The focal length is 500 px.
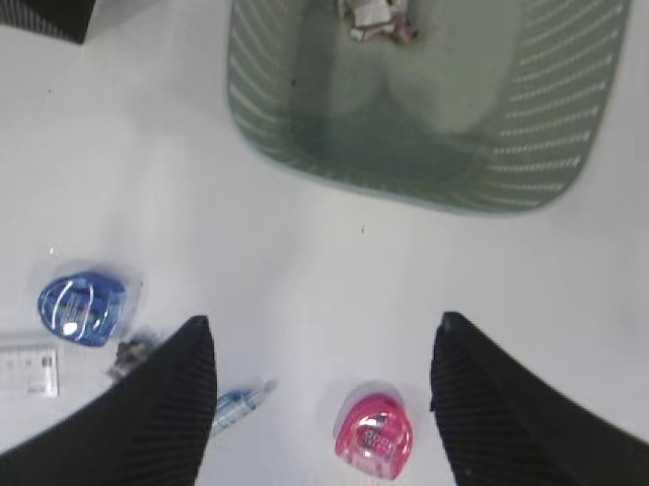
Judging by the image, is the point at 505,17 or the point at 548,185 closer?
the point at 548,185

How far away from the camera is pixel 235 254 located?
11.12 inches

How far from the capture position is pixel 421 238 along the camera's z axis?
28.4 cm

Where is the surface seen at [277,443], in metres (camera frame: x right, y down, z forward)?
(-0.028, 0.124, 0.282)

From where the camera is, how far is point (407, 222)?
0.933ft

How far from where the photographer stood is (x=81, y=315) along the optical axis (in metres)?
0.26

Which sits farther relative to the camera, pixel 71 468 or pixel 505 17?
pixel 505 17

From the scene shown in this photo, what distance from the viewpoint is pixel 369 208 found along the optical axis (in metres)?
0.28

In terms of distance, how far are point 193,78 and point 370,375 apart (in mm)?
196

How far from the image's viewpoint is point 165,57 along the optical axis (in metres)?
0.28

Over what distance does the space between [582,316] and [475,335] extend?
21.8 cm

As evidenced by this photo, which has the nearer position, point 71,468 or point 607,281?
point 71,468

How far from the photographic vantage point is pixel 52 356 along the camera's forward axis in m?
0.27

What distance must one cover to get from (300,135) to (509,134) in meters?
0.11

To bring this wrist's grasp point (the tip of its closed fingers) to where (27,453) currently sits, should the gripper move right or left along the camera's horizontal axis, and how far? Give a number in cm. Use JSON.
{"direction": "left", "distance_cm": 3.8}

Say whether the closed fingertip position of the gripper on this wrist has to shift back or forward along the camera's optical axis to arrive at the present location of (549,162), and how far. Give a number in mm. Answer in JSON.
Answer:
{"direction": "forward", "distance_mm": 96}

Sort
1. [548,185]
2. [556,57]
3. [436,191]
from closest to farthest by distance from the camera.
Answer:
[548,185] → [556,57] → [436,191]

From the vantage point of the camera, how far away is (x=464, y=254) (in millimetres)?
285

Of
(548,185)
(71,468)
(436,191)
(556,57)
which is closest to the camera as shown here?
(71,468)

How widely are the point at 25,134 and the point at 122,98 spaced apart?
2.24 inches

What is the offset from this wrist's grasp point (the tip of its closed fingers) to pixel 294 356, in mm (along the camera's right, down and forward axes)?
(-17, 50, 162)

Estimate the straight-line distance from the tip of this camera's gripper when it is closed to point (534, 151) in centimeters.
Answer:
16.0

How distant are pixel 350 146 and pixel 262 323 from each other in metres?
0.11

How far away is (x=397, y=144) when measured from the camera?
0.28 meters

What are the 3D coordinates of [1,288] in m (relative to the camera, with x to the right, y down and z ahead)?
(-0.181, 0.036, 0.280)

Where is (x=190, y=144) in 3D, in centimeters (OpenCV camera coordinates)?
(-7.7, -4.5, 28.3)

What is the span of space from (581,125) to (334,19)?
0.15m
